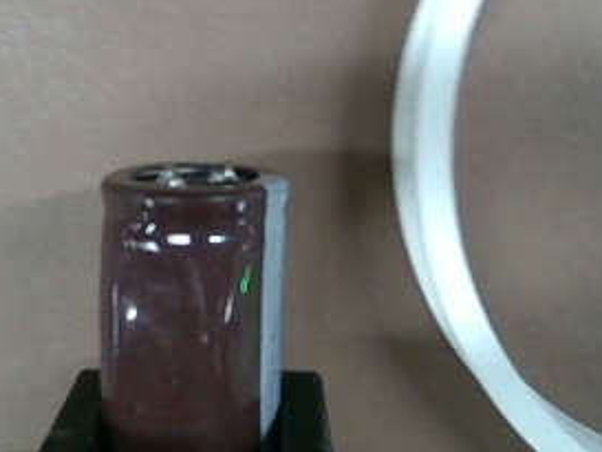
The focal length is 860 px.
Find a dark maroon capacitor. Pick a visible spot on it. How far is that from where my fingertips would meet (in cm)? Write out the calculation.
Where the fingertips would meet: pixel (195, 451), depth ≈ 16.4 cm
Dark maroon capacitor: pixel (186, 364), depth ≈ 13.0 cm
Forward = object depth − fingertip depth = 13.0 − 16.4 = -3.4 cm
Right of the fingertips ≈ 0.1 cm
Down from the fingertips ≈ -2.6 cm
Total distance = √(forward² + right² + down²) = √((-3.4)² + 0.1² + (-2.6)²) = 4.3 cm
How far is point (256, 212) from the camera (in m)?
0.133
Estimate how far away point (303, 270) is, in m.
0.187
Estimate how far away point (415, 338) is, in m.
0.188
